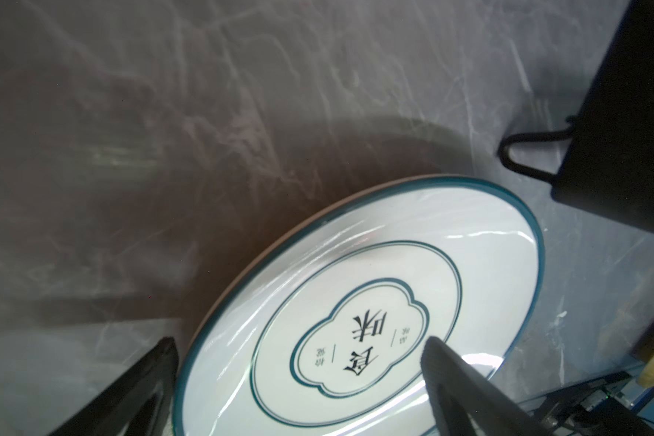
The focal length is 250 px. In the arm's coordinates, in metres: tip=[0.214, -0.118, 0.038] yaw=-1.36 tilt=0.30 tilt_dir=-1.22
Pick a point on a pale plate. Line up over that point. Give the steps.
Pale plate: pixel (413, 263)
Going straight down, the gripper lands at: (290, 323)
Error right in the picture ~ 0.061 m
Error up in the picture ~ 0.014 m
Picture right, in the arm's axes = (cos(yaw), sin(yaw)) = (cos(-1.36), sin(-1.36)) = (0.209, -0.978)
Picture up, in the arm's axes = (-sin(yaw), cos(yaw)) = (0.978, 0.209)
Move = error right * picture right + error up * picture up = 0.061 * (0.209, -0.978) + 0.014 * (0.978, 0.209) = (0.026, -0.057) m
Goal = tip + move = (0.214, -0.118) + (0.026, -0.057) = (0.240, -0.175) m
Distance to move = sqrt(0.026**2 + (-0.057)**2) = 0.063 m
Lined up before moving (within 0.02 m)? 0.063 >= 0.02, so no
